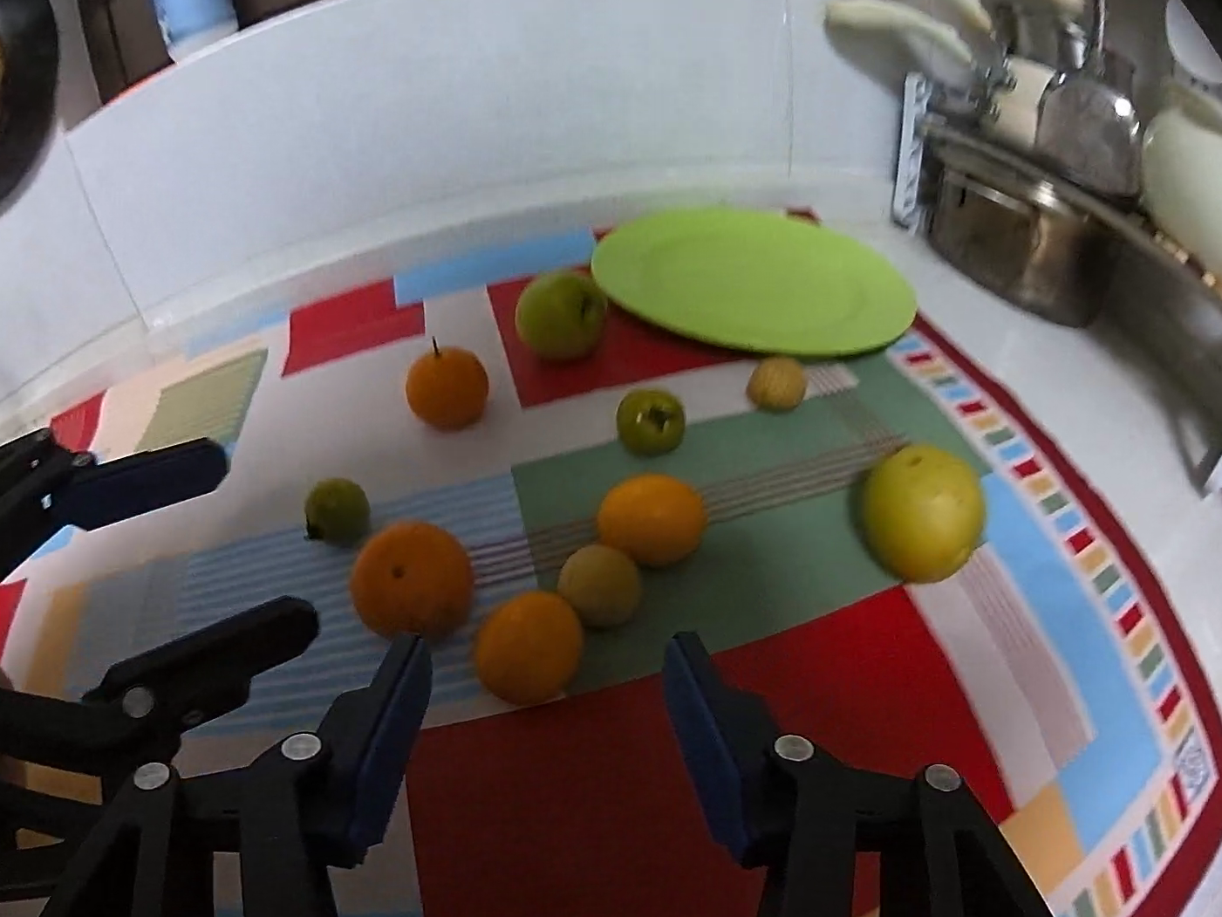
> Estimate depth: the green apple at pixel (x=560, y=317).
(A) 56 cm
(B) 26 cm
B
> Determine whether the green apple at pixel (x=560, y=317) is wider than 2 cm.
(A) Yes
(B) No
A
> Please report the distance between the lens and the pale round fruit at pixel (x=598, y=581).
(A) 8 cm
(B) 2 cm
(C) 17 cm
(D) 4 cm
C
